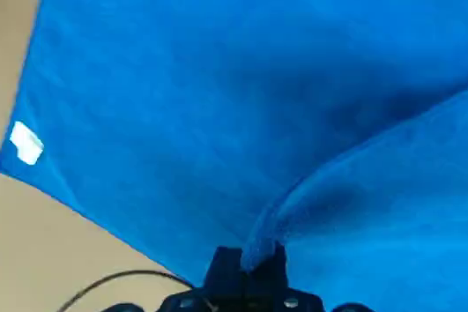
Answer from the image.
Find the true width of the tag. Give it in metres. Tell me briefly.
Answer: roughly 0.031 m
what is distance of the tag to the camera
Give it in metres. Tell me briefly.
Answer: Roughly 0.299 m from the viewpoint.
